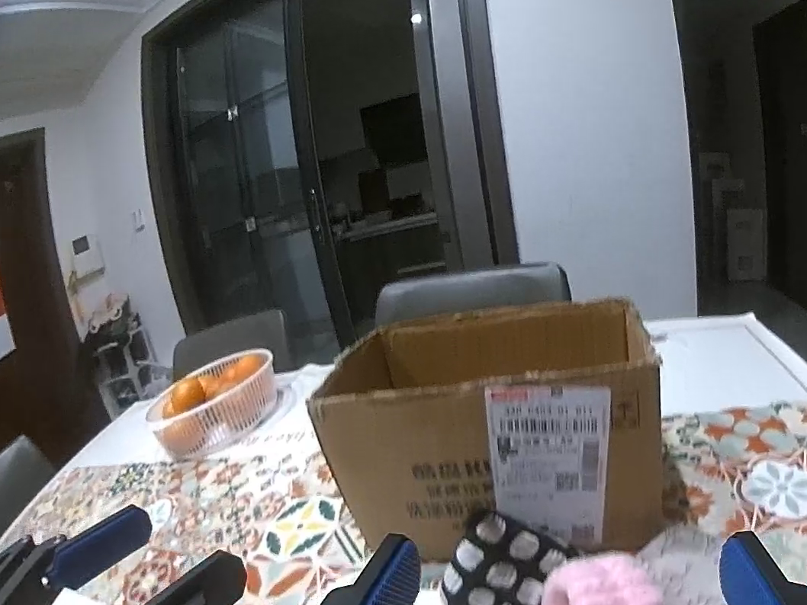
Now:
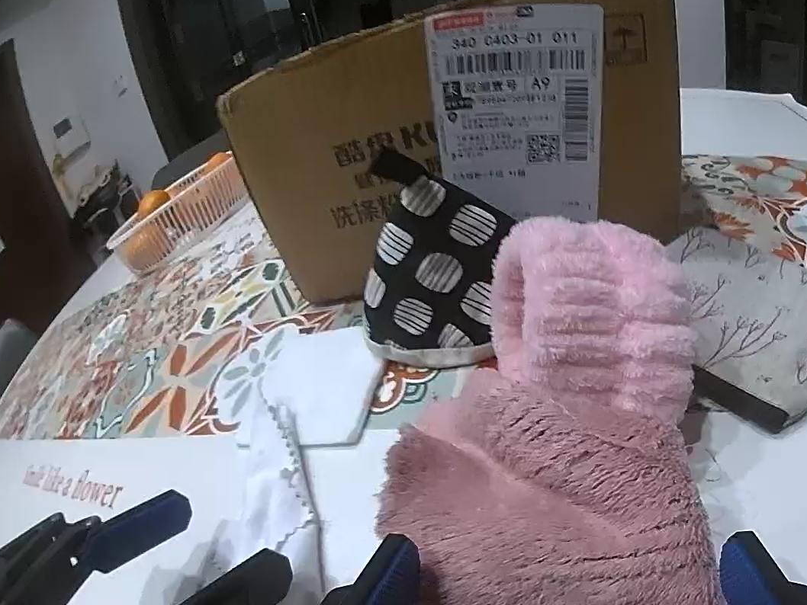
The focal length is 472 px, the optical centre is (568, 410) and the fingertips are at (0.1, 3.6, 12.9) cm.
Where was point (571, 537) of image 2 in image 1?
out of view
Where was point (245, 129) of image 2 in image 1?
[336, 436]
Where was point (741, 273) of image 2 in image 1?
[702, 560]
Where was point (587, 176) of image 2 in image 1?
[596, 498]
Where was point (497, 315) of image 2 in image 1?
out of view
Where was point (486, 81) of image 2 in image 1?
[528, 438]
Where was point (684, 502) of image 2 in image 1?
out of view
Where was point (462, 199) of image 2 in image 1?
[516, 528]
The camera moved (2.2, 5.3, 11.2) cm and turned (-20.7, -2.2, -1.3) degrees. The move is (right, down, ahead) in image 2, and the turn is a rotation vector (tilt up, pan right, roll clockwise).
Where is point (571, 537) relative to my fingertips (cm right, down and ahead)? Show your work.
Same point in image 1: out of view, so can't triangulate
Depth ≈ 11.2 cm
Right of the camera = (x - centre x) * depth / focal length = (571 - 568) * 11.2 / 472 = 0.1 cm
Down from the camera = (y - centre y) * depth / focal length = (537 - 410) * 11.2 / 472 = 3.0 cm
From the fingertips = (right, down, depth) - fingertips = (0.1, 3.0, 11.2) - (0.1, 3.6, 12.9) = (0.0, -0.6, -1.7) cm
Between the fingers? yes
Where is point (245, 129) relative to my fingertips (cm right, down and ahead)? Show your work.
Same point in image 1: (336, 436)
Lens distortion: too large to triangulate
Depth ≈ 16.6 cm
Right of the camera ≈ -16.5 cm
Down from the camera ≈ -14.4 cm
From the fingertips = (right, down, depth) - fingertips = (-16.5, -14.4, 16.6) - (0.1, 3.6, 12.9) = (-16.6, -18.0, 3.7) cm
Between the fingers? no
